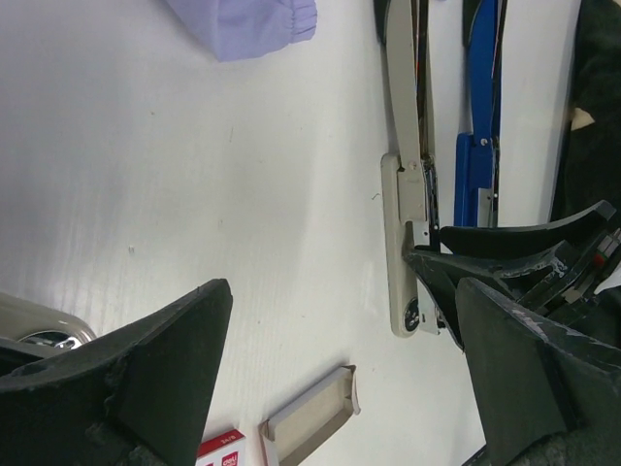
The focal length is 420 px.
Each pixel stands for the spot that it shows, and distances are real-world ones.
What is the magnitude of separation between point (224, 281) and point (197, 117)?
0.284 ft

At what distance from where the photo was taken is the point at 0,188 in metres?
0.149

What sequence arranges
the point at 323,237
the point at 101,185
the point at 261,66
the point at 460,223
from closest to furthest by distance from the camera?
the point at 101,185
the point at 261,66
the point at 323,237
the point at 460,223

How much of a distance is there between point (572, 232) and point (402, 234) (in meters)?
0.112

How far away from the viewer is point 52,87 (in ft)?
0.506

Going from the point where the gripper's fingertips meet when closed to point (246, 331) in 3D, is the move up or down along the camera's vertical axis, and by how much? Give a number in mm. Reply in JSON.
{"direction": "down", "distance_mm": 34}

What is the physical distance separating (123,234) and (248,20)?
10.6 cm

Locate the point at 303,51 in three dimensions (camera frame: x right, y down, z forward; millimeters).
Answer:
(-3, -97, 227)

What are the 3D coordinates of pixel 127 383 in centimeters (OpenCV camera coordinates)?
(-3.4, 2.9, 8.2)

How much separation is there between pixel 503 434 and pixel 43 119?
0.176 m

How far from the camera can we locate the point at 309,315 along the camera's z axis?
26.4 cm

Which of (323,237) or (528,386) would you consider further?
(323,237)

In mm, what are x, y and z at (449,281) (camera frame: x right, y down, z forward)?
(93, 32, 272)

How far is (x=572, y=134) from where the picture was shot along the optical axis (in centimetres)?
54.7

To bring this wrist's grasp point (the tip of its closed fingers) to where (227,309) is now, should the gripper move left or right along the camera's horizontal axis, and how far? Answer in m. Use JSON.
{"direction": "left", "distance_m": 0.040}

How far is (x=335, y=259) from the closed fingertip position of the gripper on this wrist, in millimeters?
123

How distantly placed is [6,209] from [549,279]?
0.235 meters

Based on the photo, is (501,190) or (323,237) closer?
(323,237)

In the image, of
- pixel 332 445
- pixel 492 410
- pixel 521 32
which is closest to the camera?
pixel 492 410

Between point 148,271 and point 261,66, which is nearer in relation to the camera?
point 148,271

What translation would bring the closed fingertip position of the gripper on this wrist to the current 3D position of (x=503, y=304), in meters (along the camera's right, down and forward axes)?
(0.040, 0.000, -0.041)

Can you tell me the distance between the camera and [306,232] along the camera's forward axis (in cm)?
25.0

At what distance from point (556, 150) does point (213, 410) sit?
56.1 cm

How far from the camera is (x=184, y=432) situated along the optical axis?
0.357ft

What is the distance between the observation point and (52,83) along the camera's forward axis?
154 mm

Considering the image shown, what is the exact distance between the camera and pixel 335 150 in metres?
0.256

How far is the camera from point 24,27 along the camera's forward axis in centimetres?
14.6
